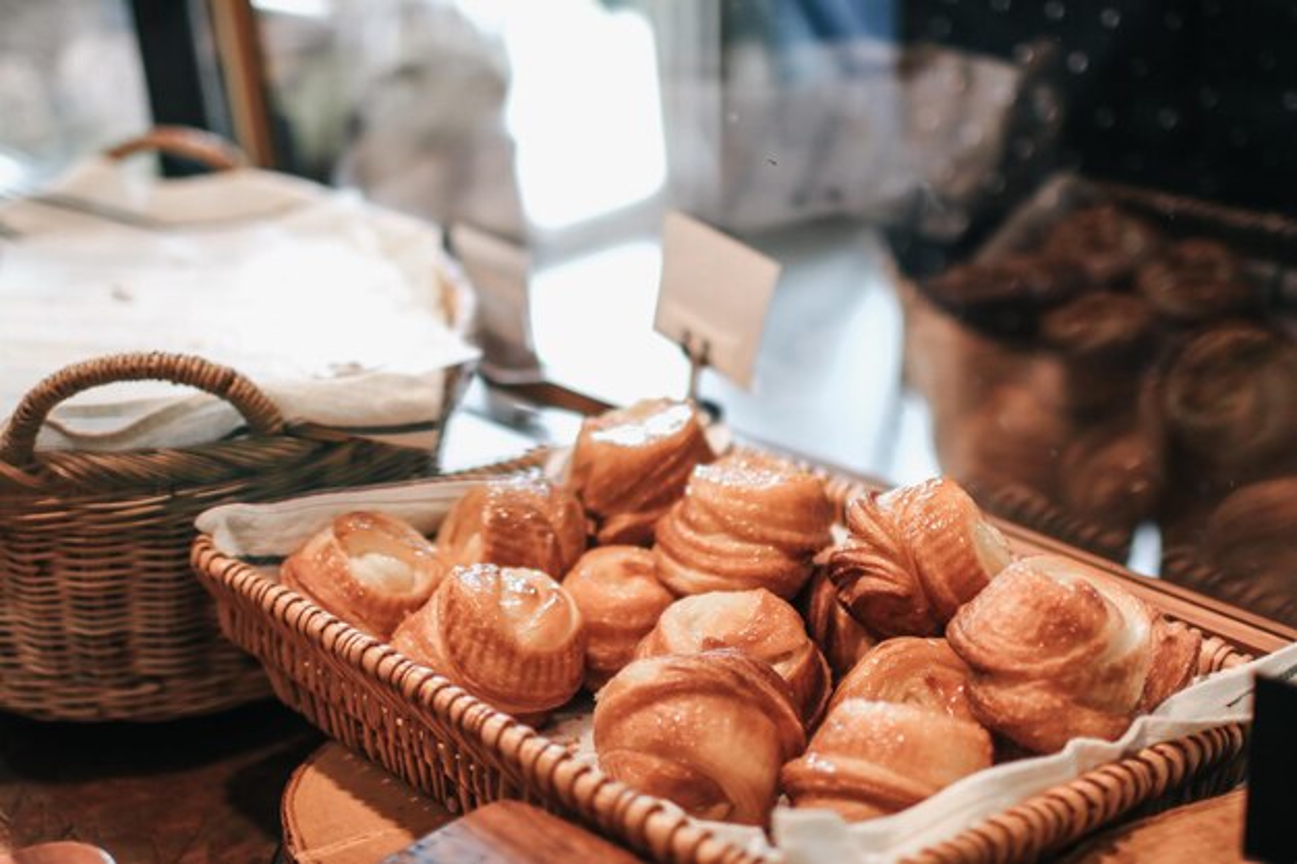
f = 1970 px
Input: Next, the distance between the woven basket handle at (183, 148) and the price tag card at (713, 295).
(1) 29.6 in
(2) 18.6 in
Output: 2
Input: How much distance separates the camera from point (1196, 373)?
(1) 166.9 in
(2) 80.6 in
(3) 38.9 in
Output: 3
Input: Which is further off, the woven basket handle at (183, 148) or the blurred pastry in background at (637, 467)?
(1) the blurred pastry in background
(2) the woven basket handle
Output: 2
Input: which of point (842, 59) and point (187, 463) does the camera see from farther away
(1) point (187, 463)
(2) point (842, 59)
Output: 2
